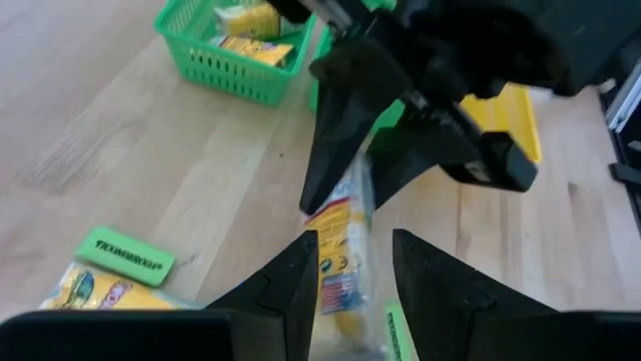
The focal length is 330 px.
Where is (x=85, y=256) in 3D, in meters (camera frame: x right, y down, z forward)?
(-0.148, 0.045, 0.200)

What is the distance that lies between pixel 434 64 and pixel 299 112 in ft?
0.602

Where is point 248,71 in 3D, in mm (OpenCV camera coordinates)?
(-60, -90, 261)

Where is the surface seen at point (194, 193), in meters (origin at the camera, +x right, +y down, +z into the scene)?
(-0.099, 0.007, 0.249)

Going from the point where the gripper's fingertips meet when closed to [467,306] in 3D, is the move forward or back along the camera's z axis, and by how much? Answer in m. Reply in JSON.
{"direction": "back", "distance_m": 0.049}

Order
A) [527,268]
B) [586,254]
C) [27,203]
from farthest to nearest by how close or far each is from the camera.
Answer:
[586,254] > [527,268] > [27,203]

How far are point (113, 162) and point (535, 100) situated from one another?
0.507m

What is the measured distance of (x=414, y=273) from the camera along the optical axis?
0.085m

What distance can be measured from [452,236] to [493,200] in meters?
0.074

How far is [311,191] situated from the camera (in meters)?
0.157

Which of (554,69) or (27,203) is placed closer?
(554,69)

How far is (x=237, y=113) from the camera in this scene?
29.4cm

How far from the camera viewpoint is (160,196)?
0.240m

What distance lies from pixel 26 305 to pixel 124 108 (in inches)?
6.04

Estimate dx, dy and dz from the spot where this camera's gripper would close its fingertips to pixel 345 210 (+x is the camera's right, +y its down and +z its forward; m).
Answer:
(0.000, -0.007, 0.034)

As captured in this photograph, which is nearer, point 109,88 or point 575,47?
point 575,47

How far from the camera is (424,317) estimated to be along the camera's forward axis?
8.0cm

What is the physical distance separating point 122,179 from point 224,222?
81mm

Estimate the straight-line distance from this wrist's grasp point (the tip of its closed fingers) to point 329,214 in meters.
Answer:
0.040

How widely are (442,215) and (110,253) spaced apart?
26.7cm

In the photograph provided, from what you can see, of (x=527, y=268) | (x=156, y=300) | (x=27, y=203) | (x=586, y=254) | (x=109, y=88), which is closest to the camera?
(x=156, y=300)

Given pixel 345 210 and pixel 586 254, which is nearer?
pixel 345 210

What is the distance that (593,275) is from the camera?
323 millimetres

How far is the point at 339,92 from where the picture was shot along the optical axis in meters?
0.161

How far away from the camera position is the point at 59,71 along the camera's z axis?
0.867 ft

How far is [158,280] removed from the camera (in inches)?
8.01

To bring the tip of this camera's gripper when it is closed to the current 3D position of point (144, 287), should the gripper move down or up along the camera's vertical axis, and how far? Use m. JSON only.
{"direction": "down", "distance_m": 0.044}
